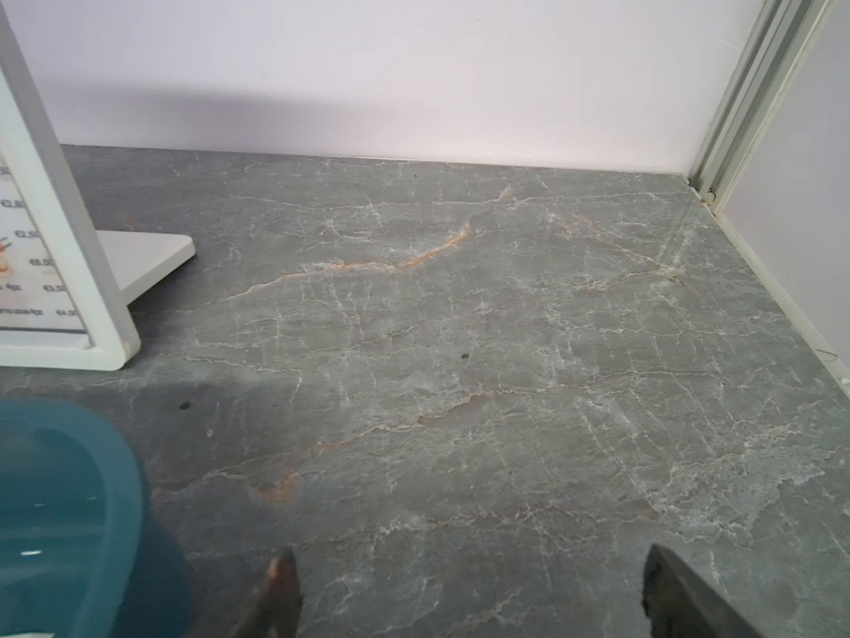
### how far is the white menu holder at pixel (31, 304) away from the gripper tips
Round it.
0.24 m

